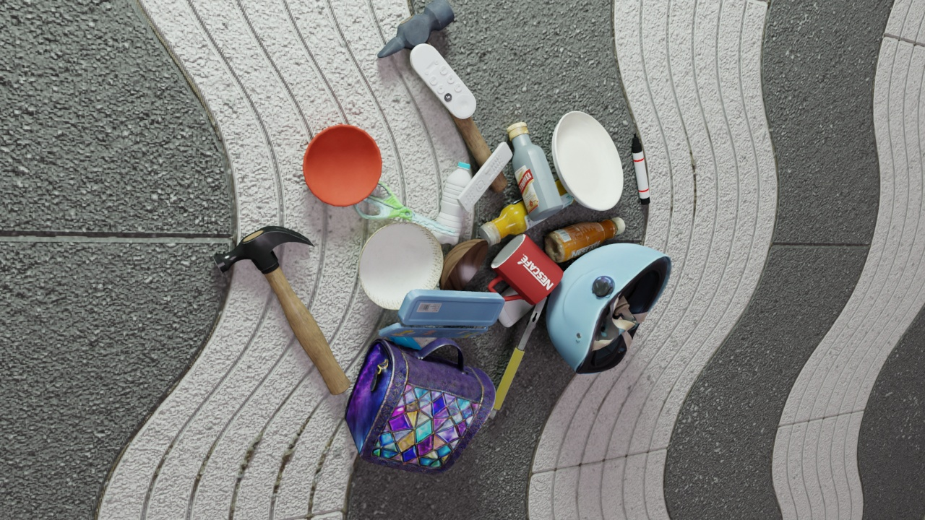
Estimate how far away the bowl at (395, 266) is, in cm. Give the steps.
Edges: (397, 222), (397, 310)
Real size across the view ~ 14.2 cm
Size in pixels = 310 - 222 = 88 px
Focal length ~ 660 px
Depth = focal length * real size / size in pixels = 660 * 14.2 / 88 = 106.5 cm
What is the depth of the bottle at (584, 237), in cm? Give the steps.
Edges: (545, 251), (624, 221)
Real size across the view ~ 15.8 cm
Size in pixels = sqrt((624 - 545)**2 + (251 - 221)**2) = 85 px
Depth = focal length * real size / size in pixels = 660 * 15.8 / 85 = 122.7 cm
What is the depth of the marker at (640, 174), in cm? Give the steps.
Edges: (634, 134), (646, 205)
Real size across the view ~ 13.9 cm
Size in pixels = sqrt((646 - 634)**2 + (205 - 134)**2) = 72 px
Depth = focal length * real size / size in pixels = 660 * 13.9 / 72 = 127.4 cm
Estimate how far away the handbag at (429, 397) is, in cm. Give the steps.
Edges: (347, 405), (492, 405)
Real size across the view ~ 24.4 cm
Size in pixels = 492 - 347 = 145 px
Depth = focal length * real size / size in pixels = 660 * 24.4 / 145 = 111.1 cm
